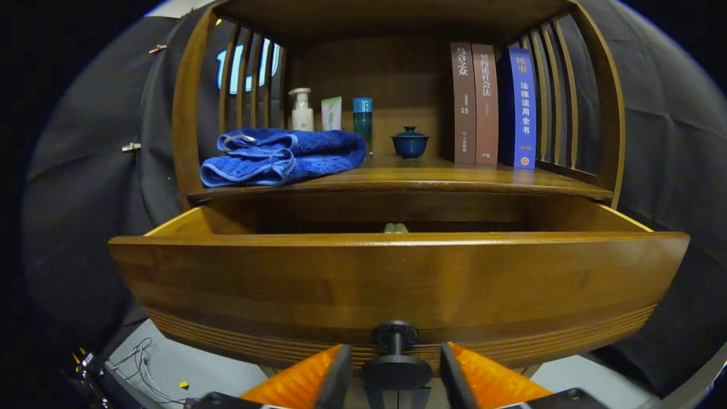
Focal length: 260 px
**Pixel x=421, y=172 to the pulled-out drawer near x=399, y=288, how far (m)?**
0.198

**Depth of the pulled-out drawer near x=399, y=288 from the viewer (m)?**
0.138

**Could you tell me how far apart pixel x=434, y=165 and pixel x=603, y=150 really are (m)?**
0.246

